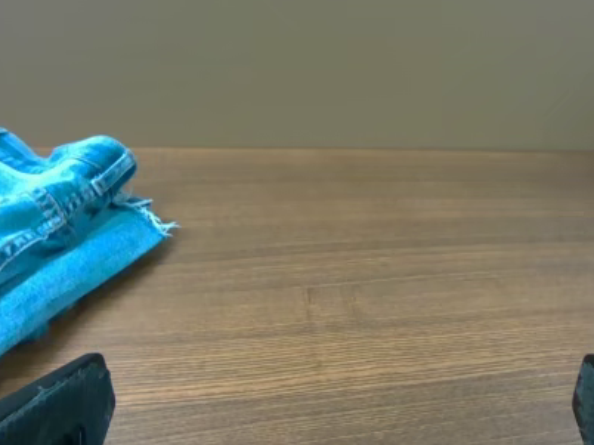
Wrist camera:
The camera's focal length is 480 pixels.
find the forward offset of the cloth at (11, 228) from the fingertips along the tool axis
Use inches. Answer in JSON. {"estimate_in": 8.2}
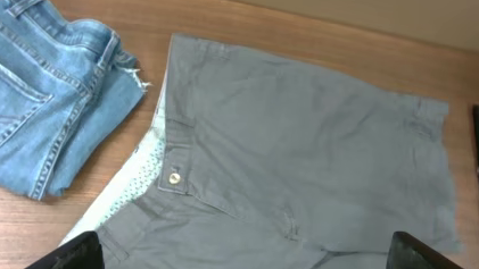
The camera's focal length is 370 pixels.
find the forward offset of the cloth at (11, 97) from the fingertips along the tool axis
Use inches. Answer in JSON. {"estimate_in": 12.9}
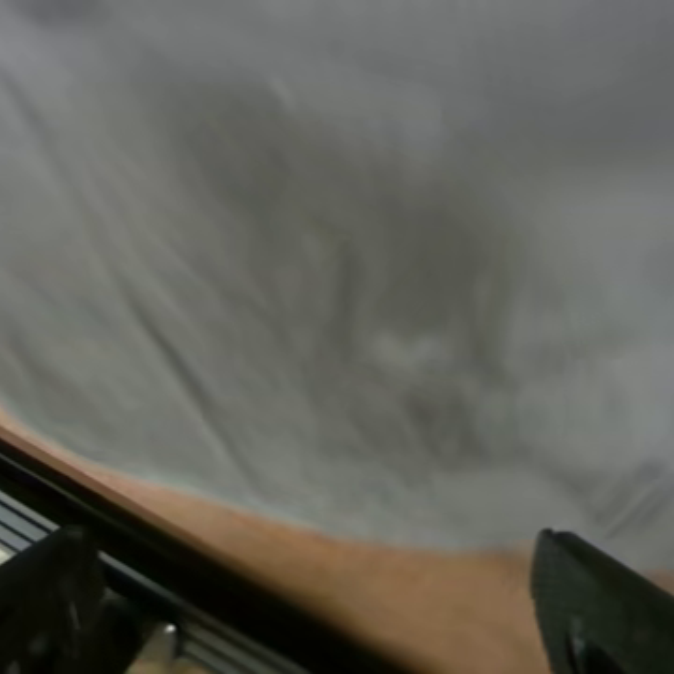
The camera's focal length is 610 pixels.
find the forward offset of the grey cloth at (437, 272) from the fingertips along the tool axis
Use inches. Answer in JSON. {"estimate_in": 1.7}
